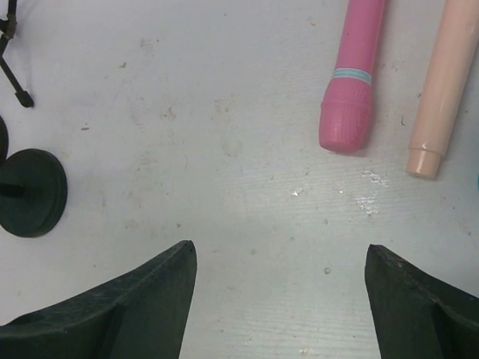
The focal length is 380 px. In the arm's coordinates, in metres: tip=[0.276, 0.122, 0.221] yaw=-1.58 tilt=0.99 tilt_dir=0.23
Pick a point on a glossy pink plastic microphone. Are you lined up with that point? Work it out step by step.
Glossy pink plastic microphone: pixel (348, 98)
Where the gripper would land if lowered straight down: (360, 239)
Offset right in the picture ≈ -0.003 m
Offset up in the picture ≈ 0.122 m
Picture right, in the arm's axes = (cos(yaw), sin(yaw)) = (cos(-1.58), sin(-1.58)) = (-0.009, -1.000)
Picture up, in the arm's axes = (-sin(yaw), cos(yaw)) = (1.000, -0.009)
Move = offset right × picture right + offset up × picture up = -0.003 × (-0.009, -1.000) + 0.122 × (1.000, -0.009) = (0.122, 0.002) m
New position = tip + move = (0.276, 0.122) + (0.122, 0.002) = (0.398, 0.124) m
Length of the move = √(0.122² + 0.002²) = 0.122 m
Lined up (within 0.02 m)? 0.122 ≥ 0.02, so no
